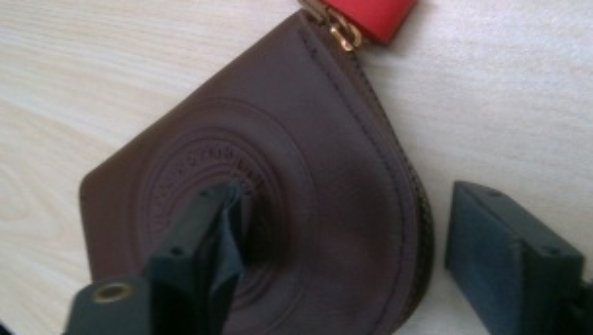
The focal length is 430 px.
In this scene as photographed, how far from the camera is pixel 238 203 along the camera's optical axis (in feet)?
0.319

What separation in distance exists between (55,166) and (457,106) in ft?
0.604

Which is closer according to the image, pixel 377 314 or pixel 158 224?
pixel 377 314

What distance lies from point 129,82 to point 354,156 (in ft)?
0.378

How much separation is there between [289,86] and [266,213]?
1.44 inches

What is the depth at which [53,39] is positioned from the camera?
208mm

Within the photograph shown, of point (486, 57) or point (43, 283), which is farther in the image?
point (43, 283)

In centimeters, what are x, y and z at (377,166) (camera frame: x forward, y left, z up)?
(10.4, -2.0, 0.0)

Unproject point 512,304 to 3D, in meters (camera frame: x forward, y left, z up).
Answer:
(0.070, -0.037, -0.023)

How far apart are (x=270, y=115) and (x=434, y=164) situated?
47mm

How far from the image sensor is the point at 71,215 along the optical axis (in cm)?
19.8

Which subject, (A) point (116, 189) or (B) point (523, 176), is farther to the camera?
(A) point (116, 189)

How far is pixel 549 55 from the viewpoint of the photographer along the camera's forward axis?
0.101 m

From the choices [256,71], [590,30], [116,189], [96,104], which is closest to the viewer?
[590,30]

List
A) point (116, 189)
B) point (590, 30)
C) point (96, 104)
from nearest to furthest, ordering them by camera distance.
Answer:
point (590, 30), point (116, 189), point (96, 104)

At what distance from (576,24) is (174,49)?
132 mm

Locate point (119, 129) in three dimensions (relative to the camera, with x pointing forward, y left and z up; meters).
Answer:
(0.182, 0.075, 0.016)

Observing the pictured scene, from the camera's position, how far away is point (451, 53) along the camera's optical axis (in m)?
0.113

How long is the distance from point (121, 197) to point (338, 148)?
3.14 inches

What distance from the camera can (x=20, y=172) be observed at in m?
0.221

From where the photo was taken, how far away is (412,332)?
0.116m

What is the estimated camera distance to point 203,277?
0.228 feet

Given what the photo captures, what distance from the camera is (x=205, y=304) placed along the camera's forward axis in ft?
0.229
